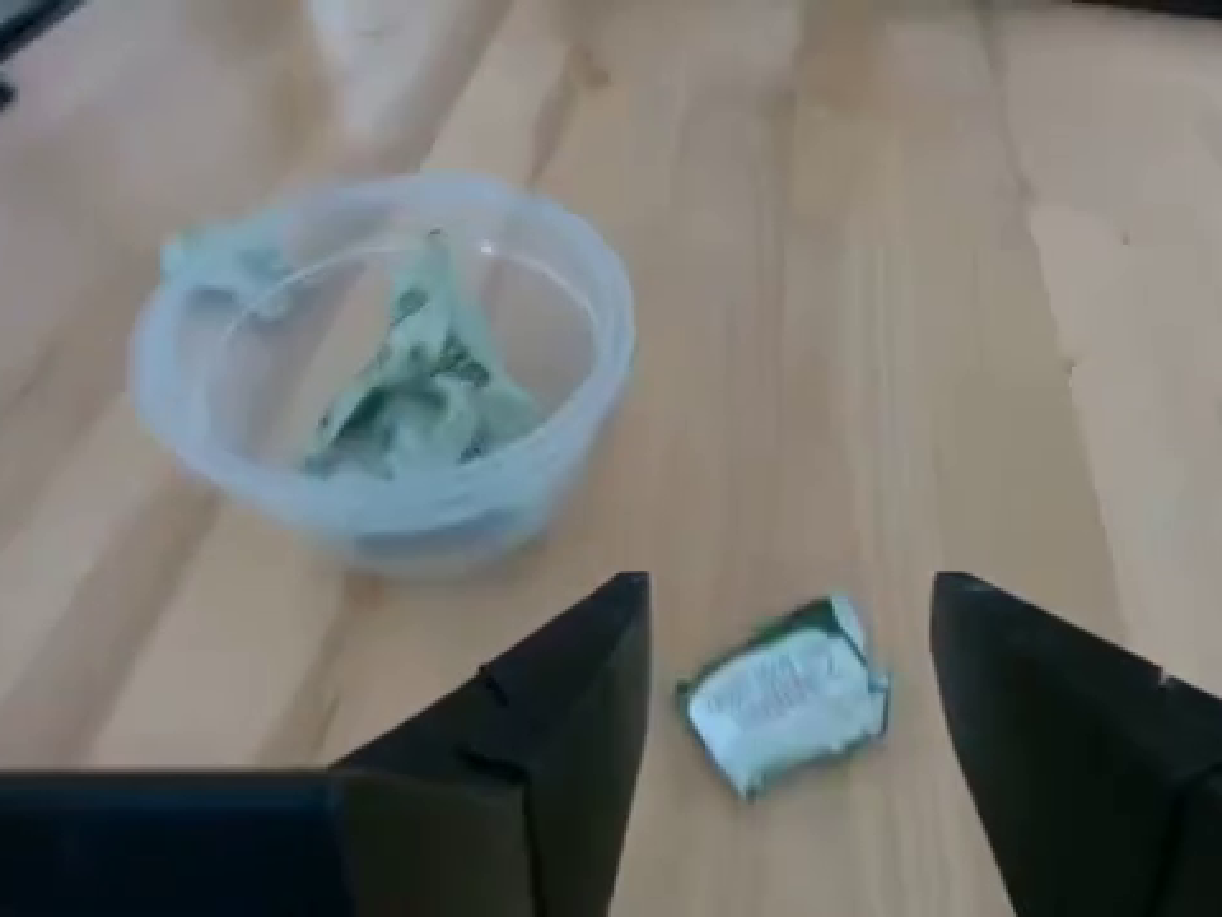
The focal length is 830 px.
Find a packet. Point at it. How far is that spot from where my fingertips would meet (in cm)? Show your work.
Where the fingertips would meet: pixel (789, 603), depth ≈ 10.9 cm
Packet: pixel (780, 696), depth ≈ 18.5 cm
Forward = object depth − fingertip depth = 18.5 − 10.9 = 7.6 cm
Right of the fingertips ≈ 0.5 cm
Down from the fingertips ≈ 3.4 cm
Distance = √(forward² + right² + down²) = √(7.6² + 0.5² + 3.4²) = 8.3 cm
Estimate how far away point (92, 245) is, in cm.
26.7
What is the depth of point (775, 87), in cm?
36.9
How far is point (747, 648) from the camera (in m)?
0.193
